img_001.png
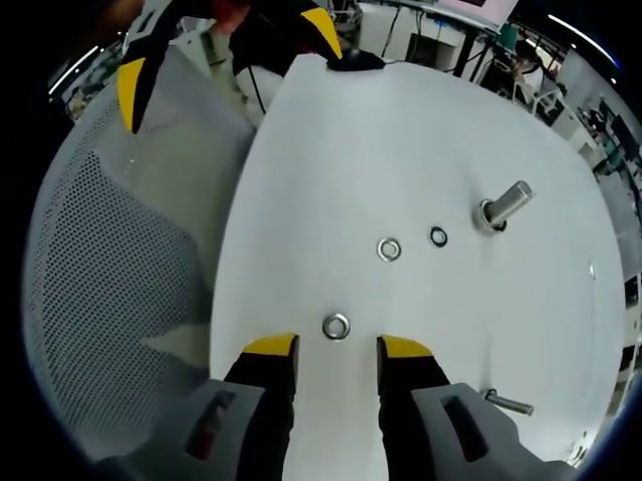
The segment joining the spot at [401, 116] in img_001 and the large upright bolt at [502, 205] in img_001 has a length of 17.0 centimetres.
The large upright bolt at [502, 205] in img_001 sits 13.7 centimetres from the camera.
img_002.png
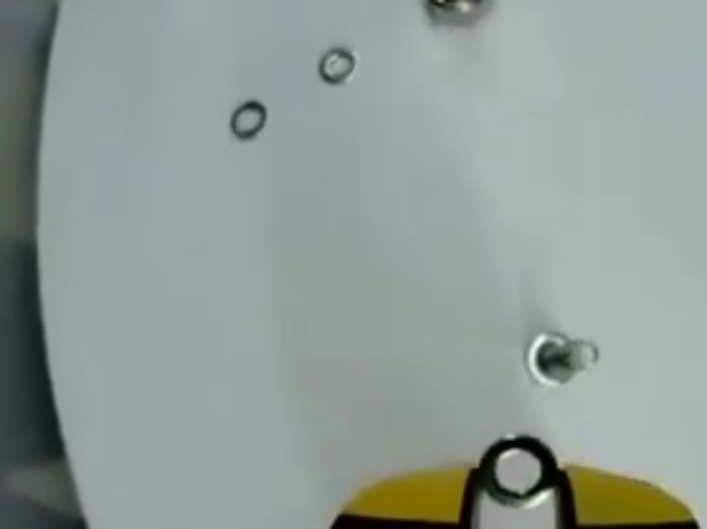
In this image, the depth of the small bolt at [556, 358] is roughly 19.2 centimetres.
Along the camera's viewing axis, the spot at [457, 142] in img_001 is 21.5 centimetres out.
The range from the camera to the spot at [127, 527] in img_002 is 21.7 centimetres.
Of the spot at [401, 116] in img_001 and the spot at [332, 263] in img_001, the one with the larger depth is the spot at [401, 116] in img_001.
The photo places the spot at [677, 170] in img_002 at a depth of 19.6 centimetres.
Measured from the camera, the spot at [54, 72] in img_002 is 28.6 centimetres away.
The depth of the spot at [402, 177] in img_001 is 18.9 centimetres.
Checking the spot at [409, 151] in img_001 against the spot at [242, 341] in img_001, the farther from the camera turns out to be the spot at [409, 151] in img_001.
